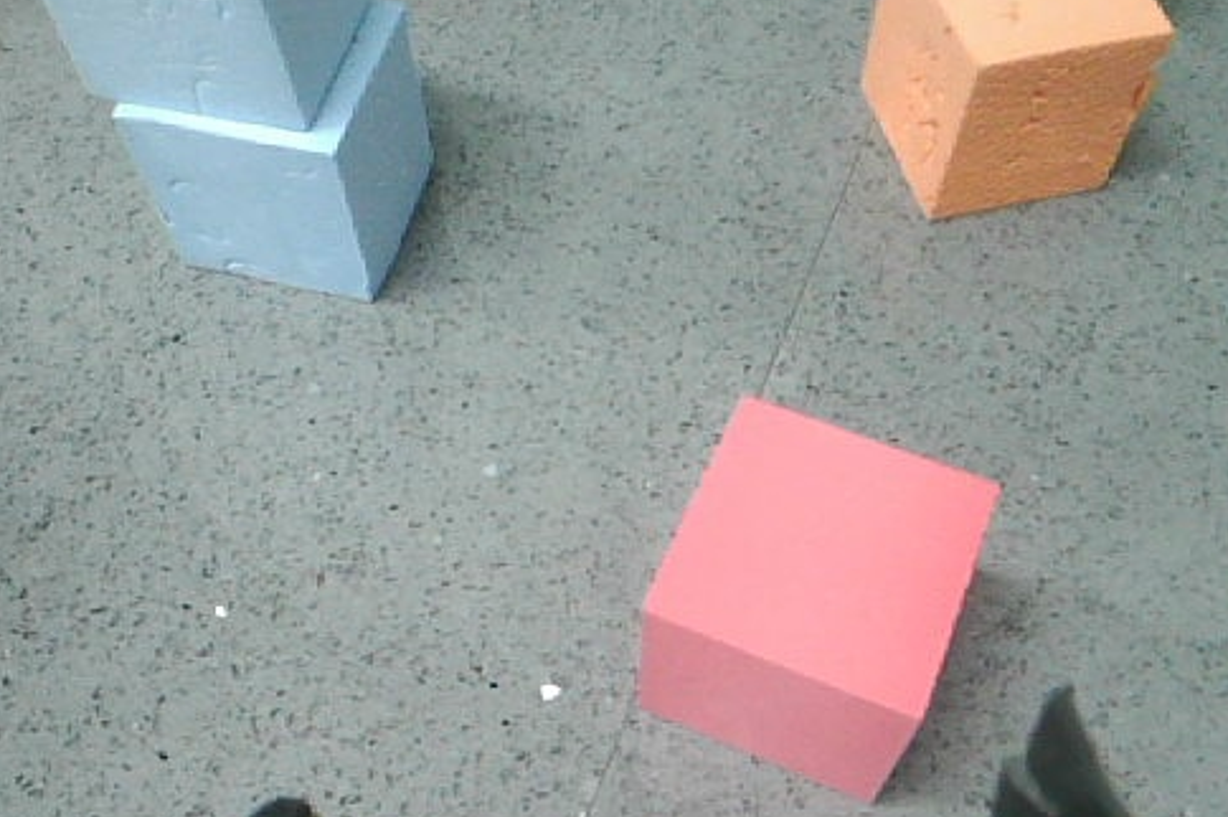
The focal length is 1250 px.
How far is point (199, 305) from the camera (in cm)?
37.3
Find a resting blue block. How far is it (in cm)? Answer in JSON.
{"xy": [305, 211], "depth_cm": 34.3}
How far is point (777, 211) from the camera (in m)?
0.393
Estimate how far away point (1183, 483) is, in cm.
34.7
